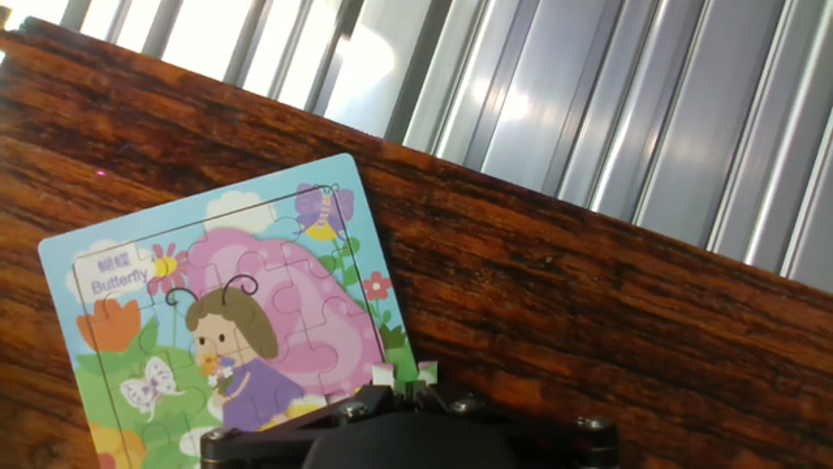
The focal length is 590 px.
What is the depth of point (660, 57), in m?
0.286
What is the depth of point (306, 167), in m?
0.270
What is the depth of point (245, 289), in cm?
26.5
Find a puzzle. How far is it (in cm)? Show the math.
Pixel: (229, 317)
Edges: (73, 367), (387, 274)
Apparent size = √((387 − 73)² + (367 − 274)²) = 327 px
Actual size ≈ 14.4 cm
Distance = focal length × actual size / apparent size = 590 × 14.4 / 327 = 26.0 cm
